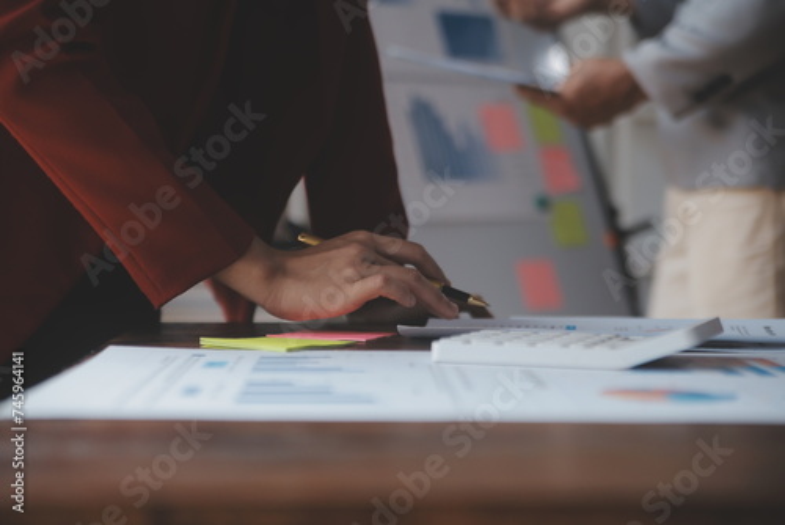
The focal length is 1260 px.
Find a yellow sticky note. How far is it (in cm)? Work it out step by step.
Position in the image: (267, 343)
Edges: (200, 343), (350, 343)
Size in the image = 350 - 200 = 150 px
Actual size ≈ 8.5 cm
Distance = focal length × actual size / size in the image = 1260 × 8.5 / 150 = 71.4 cm
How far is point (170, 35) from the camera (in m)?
0.88
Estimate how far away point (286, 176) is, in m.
1.02
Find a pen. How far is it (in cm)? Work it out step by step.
Position in the image: (438, 285)
Edges: (297, 236), (489, 305)
Size in the image = √((489 - 297)² + (305 - 236)²) = 204 px
Actual size ≈ 14.3 cm
Distance = focal length × actual size / size in the image = 1260 × 14.3 / 204 = 88.3 cm
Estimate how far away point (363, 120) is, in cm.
109.1
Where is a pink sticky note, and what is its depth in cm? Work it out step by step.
Position in the image: (335, 335)
Edges: (269, 335), (393, 334)
Size in the image = √((393 - 269)² + (335 - 334)²) = 124 px
Actual size ≈ 7.8 cm
Distance = focal length × actual size / size in the image = 1260 × 7.8 / 124 = 79.3 cm
